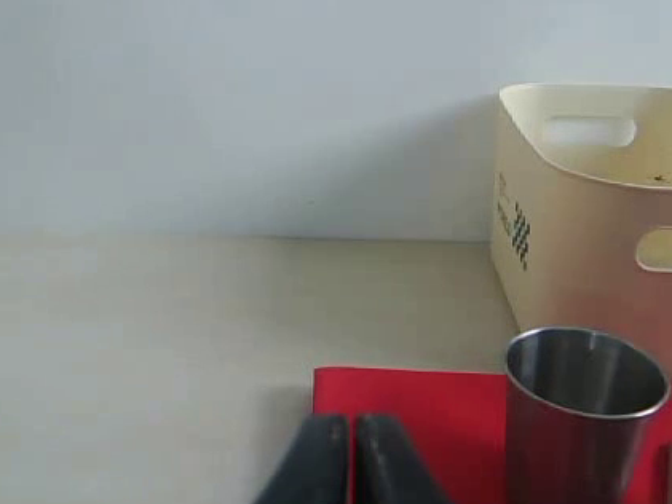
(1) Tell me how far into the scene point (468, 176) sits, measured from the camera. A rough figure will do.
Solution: Point (468, 176) sits about 27 in away.
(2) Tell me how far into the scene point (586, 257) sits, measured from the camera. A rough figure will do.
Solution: Point (586, 257) sits about 19 in away.
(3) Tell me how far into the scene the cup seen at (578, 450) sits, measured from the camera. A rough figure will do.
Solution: The cup seen at (578, 450) sits about 14 in away.
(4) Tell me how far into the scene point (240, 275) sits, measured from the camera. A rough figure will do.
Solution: Point (240, 275) sits about 25 in away.
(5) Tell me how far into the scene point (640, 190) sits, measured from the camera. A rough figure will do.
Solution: Point (640, 190) sits about 17 in away.
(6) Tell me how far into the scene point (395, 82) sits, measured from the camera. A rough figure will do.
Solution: Point (395, 82) sits about 26 in away.
